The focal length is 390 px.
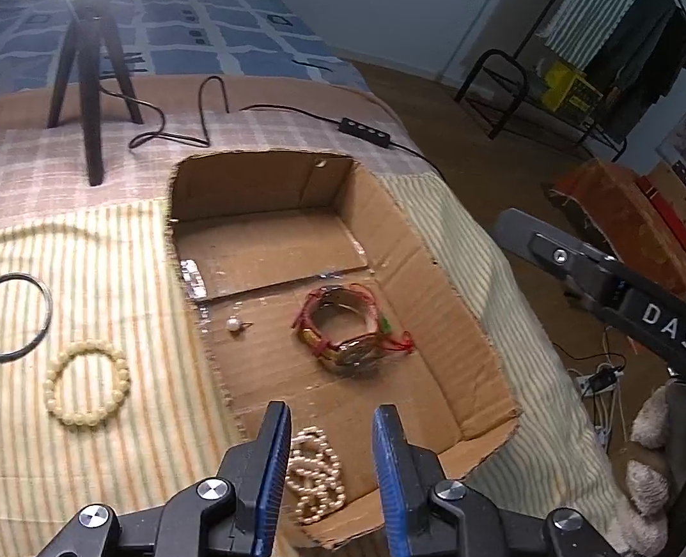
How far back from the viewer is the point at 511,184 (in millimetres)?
1455

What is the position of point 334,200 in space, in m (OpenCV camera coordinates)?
(-0.008, -0.074, 0.366)

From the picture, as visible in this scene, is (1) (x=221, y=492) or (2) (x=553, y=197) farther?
(2) (x=553, y=197)

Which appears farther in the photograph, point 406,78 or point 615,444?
point 406,78

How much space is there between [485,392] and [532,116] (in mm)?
2504

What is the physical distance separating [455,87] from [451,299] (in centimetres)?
217.1

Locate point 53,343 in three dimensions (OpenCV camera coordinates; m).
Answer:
(-0.190, 0.039, 0.205)

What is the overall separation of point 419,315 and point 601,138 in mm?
3021

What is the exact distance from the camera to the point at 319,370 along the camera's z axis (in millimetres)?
265

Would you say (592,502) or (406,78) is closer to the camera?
(592,502)

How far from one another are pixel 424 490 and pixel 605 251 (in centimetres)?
166.8

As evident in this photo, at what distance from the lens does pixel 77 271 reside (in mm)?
241

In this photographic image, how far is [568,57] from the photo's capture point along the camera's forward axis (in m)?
1.538

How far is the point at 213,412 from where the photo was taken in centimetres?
22.3

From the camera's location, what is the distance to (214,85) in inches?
18.45

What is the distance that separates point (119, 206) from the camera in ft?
0.947

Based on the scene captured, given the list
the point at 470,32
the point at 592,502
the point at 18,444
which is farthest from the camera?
the point at 470,32

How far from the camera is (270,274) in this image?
0.973 ft

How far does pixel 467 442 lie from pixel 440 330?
8.7 centimetres

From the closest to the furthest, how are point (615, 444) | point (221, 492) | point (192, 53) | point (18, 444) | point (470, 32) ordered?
point (221, 492)
point (18, 444)
point (192, 53)
point (615, 444)
point (470, 32)

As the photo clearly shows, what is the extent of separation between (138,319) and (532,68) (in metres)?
2.561

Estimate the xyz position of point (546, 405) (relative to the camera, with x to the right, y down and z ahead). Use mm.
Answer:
(198, 118, 330)

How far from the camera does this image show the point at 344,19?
5.004 feet
